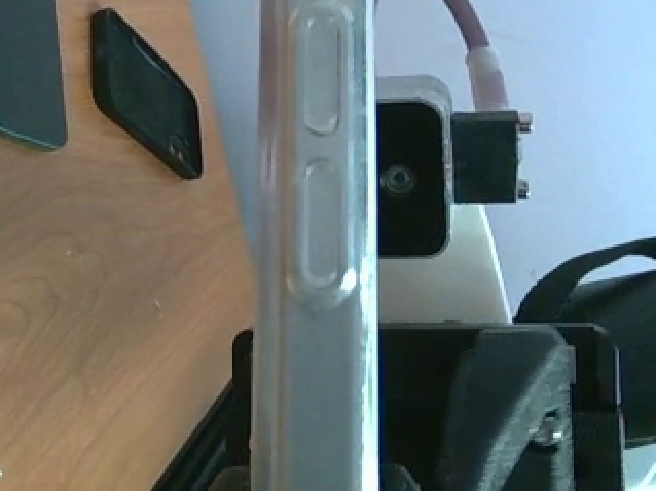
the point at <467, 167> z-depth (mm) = 197
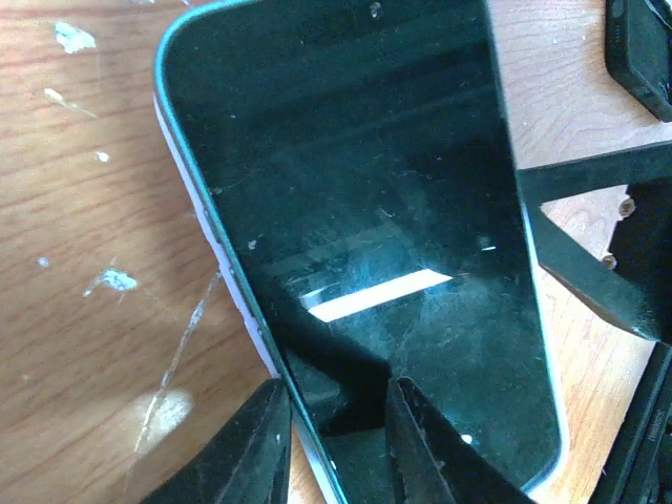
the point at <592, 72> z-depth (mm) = 247
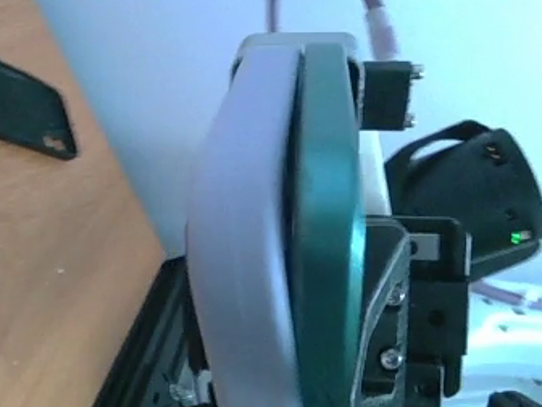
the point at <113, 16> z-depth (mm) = 690
